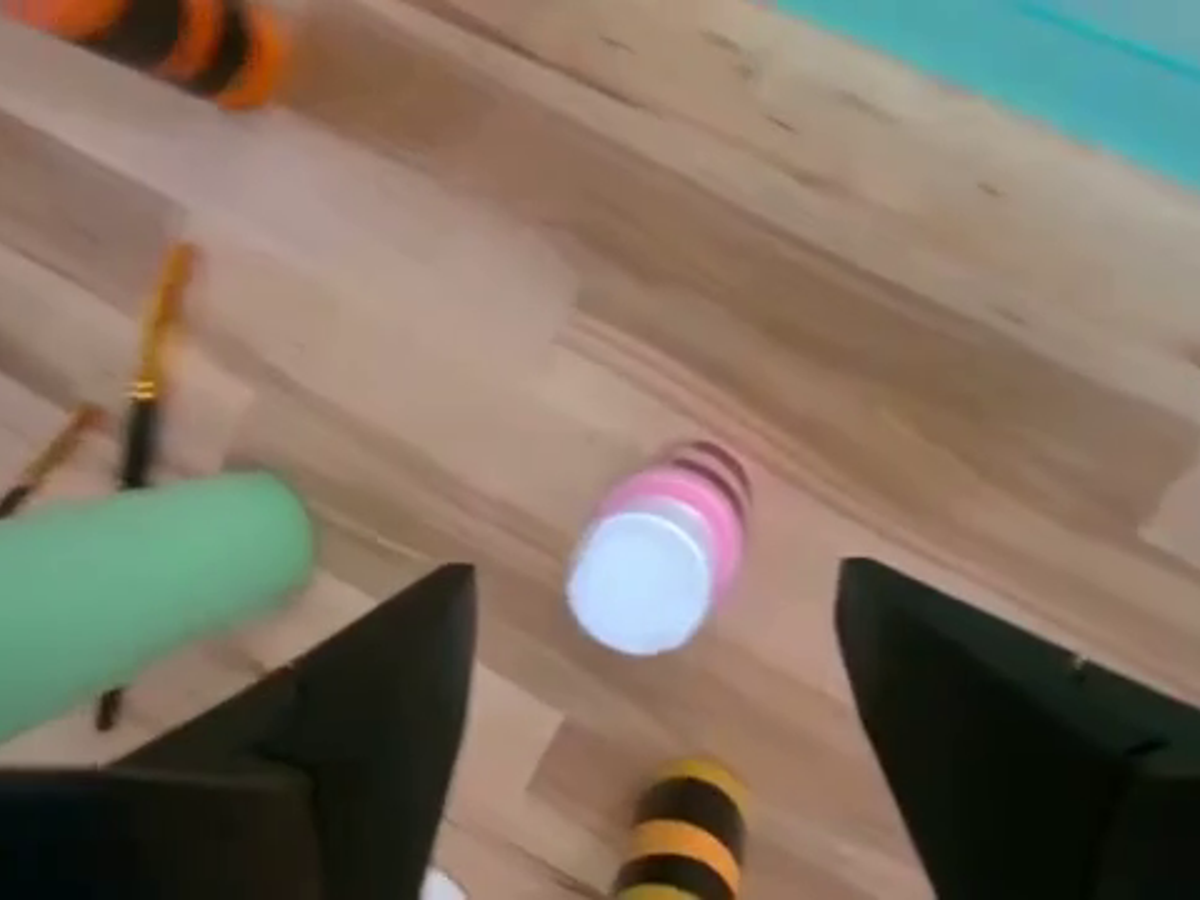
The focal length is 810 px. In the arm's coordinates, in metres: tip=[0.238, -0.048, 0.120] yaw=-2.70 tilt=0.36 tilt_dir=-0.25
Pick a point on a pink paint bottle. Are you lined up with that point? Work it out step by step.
Pink paint bottle: pixel (658, 558)
Where the gripper would land: (709, 532)
Offset right in the picture ≈ -0.008 m
Offset up in the picture ≈ -0.004 m
Picture right, in the arm's axes = (cos(yaw), sin(yaw)) = (cos(-2.70), sin(-2.70)) = (-0.904, -0.427)
Picture up, in the arm's axes = (-sin(yaw), cos(yaw)) = (0.427, -0.904)
Move = offset right × picture right + offset up × picture up = -0.008 × (-0.904, -0.427) + (-0.004) × (0.427, -0.904) = (0.006, 0.007) m
New position = tip + move = (0.238, -0.048) + (0.006, 0.007) = (0.244, -0.041) m
Distance to move = √(0.006² + 0.007²) = 0.009 m
Lined up (within 0.02 m)? 0.009 < 0.02, so yes
